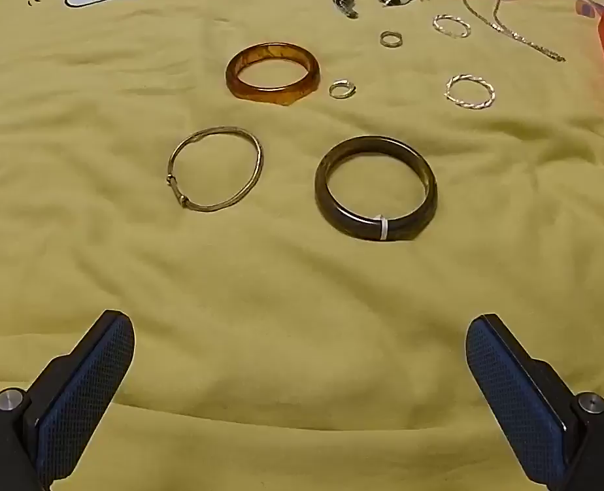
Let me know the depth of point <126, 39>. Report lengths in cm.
35.3 cm.
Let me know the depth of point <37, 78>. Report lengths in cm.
33.6 cm.
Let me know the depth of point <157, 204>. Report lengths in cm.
25.4 cm.
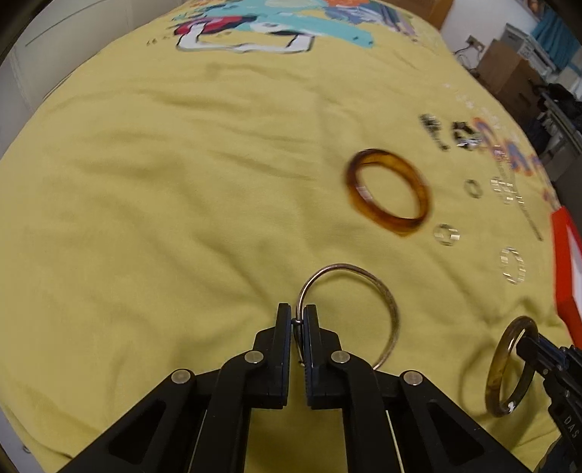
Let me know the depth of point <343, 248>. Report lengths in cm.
14.6 cm.
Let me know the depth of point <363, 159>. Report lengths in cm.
17.4 cm.
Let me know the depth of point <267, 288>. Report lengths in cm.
13.3 cm.
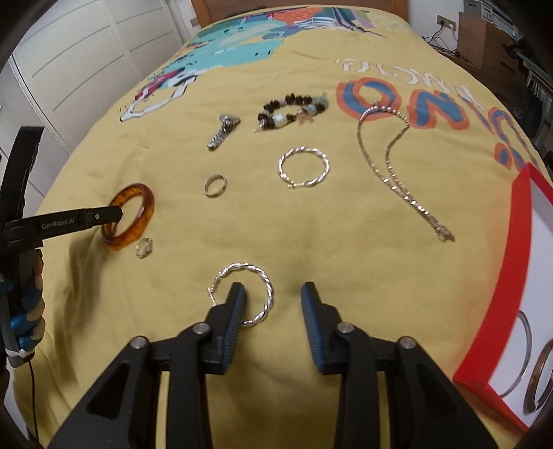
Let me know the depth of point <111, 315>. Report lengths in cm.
13.3 cm.
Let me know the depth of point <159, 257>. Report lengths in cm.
14.8 cm.
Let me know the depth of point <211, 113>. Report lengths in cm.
23.5 cm.
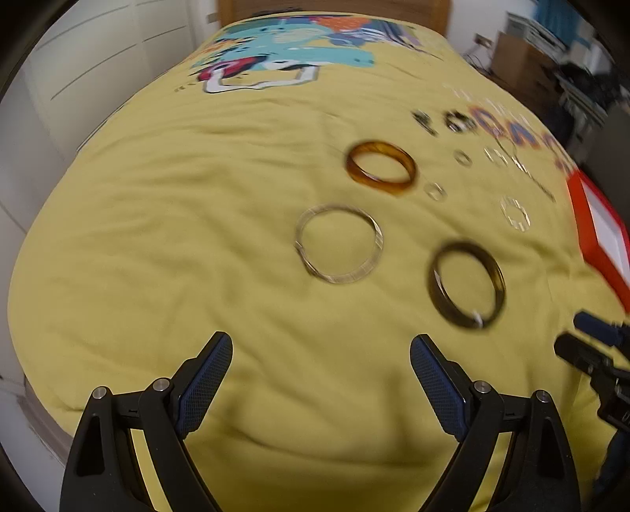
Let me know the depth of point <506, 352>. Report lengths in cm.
13.7 cm.
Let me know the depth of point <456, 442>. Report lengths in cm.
11.5 cm.
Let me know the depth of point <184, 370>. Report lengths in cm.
7.8 cm.
